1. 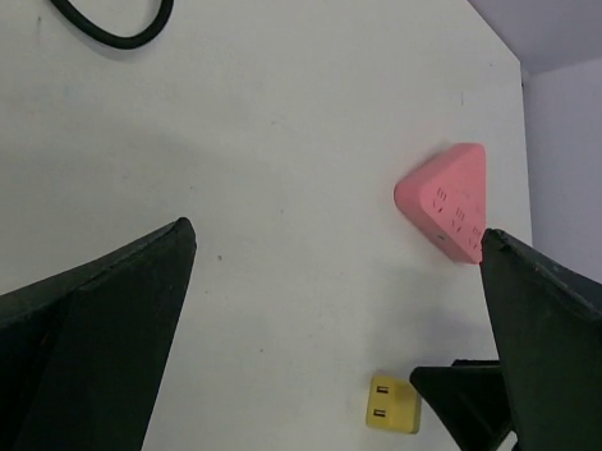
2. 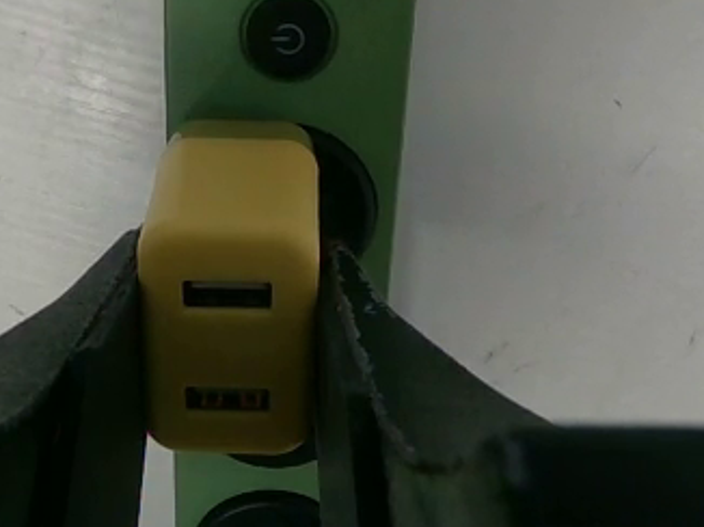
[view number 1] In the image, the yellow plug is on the right.
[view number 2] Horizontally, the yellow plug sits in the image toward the left.
